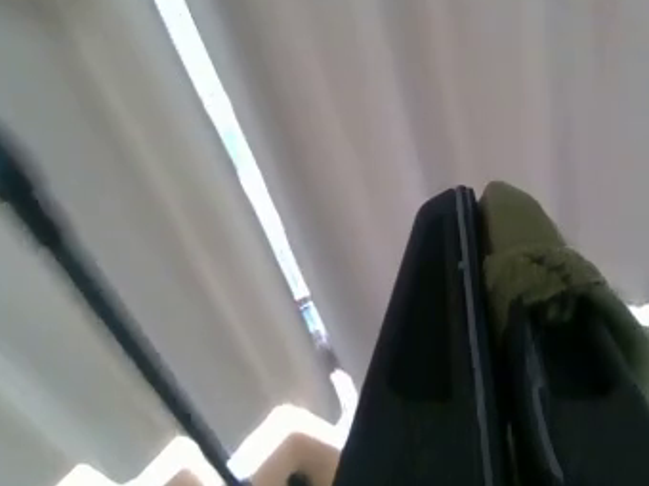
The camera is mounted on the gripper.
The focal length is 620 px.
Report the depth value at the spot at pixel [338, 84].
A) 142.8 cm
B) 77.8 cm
B

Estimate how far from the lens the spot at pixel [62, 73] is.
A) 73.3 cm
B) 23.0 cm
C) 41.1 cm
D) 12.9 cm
A

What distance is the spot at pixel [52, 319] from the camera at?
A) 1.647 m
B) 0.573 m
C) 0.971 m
C

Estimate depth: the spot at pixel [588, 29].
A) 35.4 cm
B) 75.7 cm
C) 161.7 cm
B

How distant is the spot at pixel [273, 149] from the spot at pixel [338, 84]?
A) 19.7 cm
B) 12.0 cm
B

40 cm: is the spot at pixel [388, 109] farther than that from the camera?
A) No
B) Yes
B

